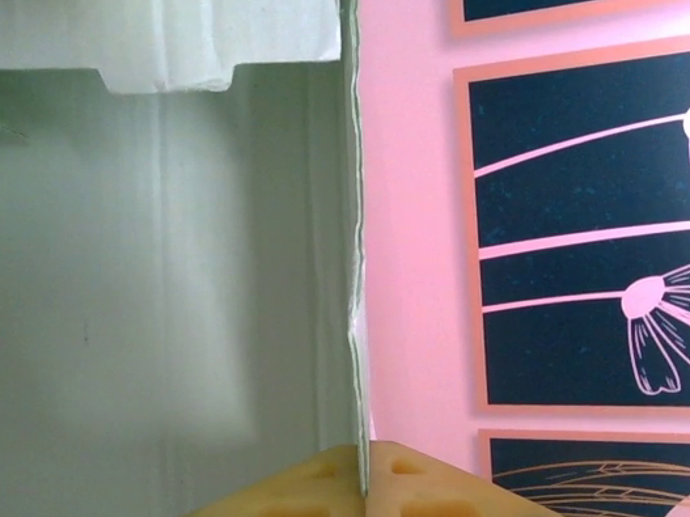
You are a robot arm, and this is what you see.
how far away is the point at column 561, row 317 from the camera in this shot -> About 460 mm.
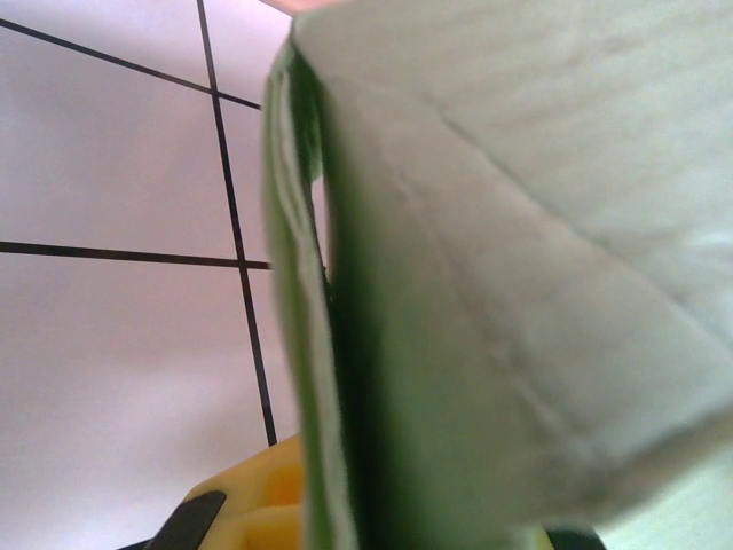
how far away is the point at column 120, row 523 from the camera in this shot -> About 136 mm.
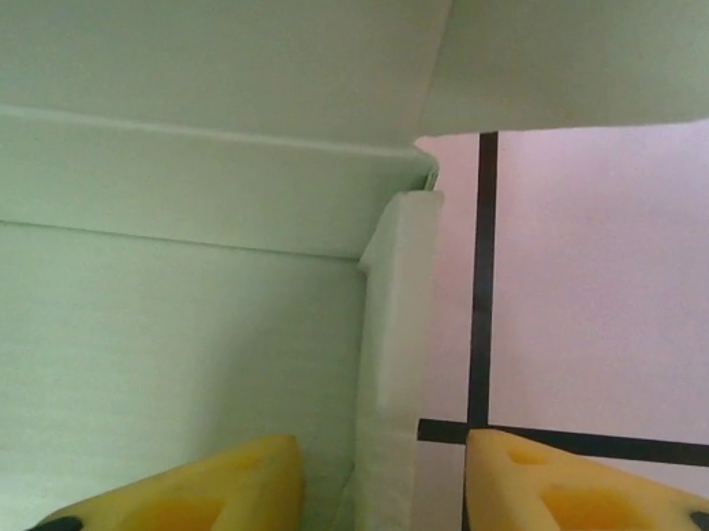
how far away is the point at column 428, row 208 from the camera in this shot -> About 69 mm.
